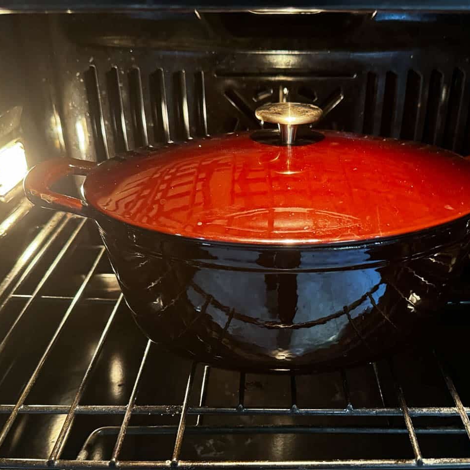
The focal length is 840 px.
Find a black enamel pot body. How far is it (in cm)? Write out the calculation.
Position in the image: (284, 293)
Endpoints: (126, 296), (449, 290)
Size in pixels = √((449 − 126)² + (296 − 290)²) = 323 px
Actual size ≈ 22.3 cm
Distance = focal length × actual size / size in pixels = 840 × 22.3 / 323 = 58.0 cm
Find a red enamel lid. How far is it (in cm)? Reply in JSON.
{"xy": [290, 190], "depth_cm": 57.6}
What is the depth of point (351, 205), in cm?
56.2
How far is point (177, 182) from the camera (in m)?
0.593
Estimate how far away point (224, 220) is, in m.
0.546
